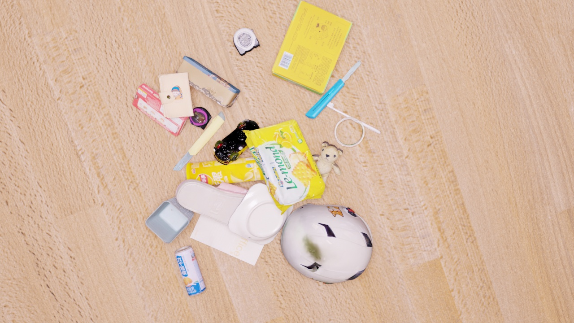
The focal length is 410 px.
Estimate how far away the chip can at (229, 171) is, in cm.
115.4
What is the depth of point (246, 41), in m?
1.13
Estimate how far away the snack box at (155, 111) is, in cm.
113.7
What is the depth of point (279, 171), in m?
1.08
